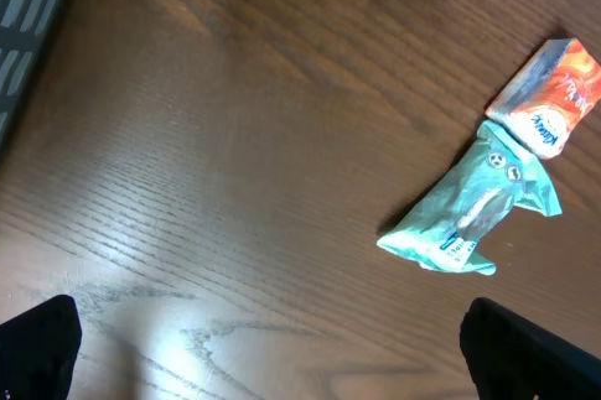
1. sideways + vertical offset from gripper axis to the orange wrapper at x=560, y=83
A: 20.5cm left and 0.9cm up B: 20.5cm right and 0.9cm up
B: 20.5cm right and 0.9cm up
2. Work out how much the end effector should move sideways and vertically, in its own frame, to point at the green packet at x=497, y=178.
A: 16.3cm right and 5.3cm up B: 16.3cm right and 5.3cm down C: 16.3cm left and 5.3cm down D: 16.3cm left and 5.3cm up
B: 16.3cm right and 5.3cm down
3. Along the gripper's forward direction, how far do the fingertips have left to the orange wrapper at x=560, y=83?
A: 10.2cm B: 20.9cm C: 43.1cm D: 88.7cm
B: 20.9cm
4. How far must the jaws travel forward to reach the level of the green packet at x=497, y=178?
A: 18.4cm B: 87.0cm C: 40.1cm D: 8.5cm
A: 18.4cm
